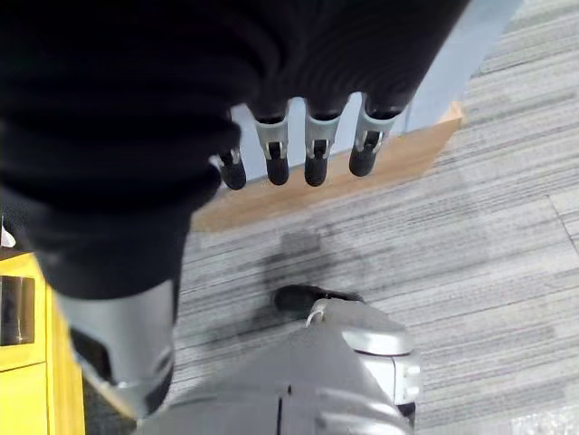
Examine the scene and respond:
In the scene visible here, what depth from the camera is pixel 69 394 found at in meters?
0.458

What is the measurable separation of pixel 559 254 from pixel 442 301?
0.757 feet

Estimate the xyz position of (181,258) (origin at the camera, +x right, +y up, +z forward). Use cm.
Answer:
(-2.4, -0.7, 7.3)

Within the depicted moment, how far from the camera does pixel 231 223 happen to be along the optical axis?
64.3cm

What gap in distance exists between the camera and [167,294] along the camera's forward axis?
6.9 cm

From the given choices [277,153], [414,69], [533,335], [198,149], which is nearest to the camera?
[198,149]

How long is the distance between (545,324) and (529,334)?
0.033 m

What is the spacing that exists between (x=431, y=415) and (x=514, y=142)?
562mm

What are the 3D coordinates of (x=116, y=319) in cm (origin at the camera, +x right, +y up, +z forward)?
(-3.5, -1.9, 6.3)

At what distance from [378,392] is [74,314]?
0.140 m

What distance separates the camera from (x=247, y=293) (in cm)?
63.0

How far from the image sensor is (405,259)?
0.583 m

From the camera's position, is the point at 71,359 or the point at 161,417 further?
the point at 71,359

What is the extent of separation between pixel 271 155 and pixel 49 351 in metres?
0.512

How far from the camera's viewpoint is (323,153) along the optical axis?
170 mm

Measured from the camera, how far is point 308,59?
0.071m

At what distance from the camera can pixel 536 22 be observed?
638mm

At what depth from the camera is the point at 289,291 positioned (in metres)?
0.599

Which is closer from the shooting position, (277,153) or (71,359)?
(277,153)

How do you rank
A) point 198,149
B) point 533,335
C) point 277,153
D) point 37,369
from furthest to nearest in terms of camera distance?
point 533,335 > point 37,369 > point 277,153 > point 198,149

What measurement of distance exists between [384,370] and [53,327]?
509 mm

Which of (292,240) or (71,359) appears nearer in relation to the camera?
(71,359)

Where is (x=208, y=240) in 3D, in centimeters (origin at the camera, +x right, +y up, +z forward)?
(-16.1, -2.3, 67.9)
